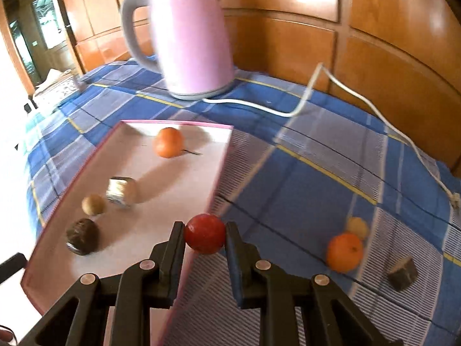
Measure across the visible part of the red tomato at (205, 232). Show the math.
Real span ≈ 2.4 cm
Edges: (205, 213), (205, 254)
Apparent span = 254 - 213 = 41 px
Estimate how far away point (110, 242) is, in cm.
18.8
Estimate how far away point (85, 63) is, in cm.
105.3
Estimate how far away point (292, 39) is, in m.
0.307
